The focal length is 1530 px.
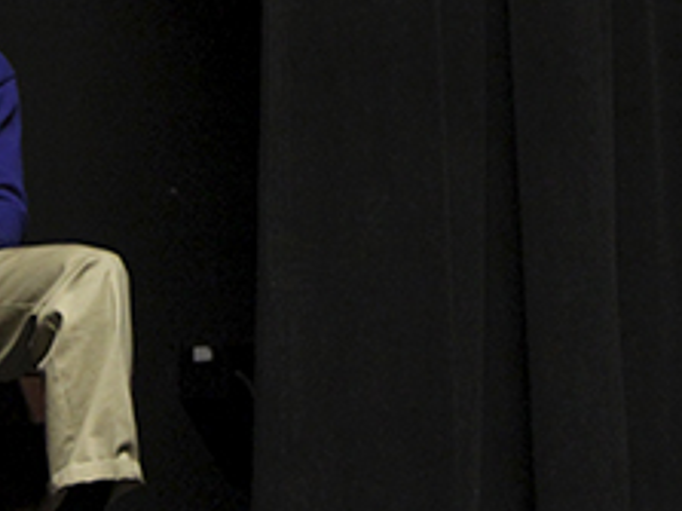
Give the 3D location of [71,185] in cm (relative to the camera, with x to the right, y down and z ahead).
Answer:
(-49, -13, 275)

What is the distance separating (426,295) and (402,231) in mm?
83

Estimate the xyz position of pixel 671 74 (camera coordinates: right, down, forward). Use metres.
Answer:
(0.50, -0.28, 2.44)

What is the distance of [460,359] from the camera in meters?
1.92

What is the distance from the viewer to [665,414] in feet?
7.24

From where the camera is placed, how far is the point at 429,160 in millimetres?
1883

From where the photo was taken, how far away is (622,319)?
2.19 metres

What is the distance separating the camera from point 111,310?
192 cm

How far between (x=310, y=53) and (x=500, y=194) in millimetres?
375

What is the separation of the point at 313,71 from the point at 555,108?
388 mm

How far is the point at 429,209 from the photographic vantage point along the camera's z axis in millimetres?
1874

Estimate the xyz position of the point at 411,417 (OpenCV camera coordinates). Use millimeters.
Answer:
(81, 191, 1827)

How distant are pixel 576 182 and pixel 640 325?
282 mm

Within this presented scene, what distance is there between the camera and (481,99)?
199 cm

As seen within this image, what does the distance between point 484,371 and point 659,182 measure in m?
0.45

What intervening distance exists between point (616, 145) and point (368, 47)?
54 centimetres

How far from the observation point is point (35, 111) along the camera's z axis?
8.81 ft

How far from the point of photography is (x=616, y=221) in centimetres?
219
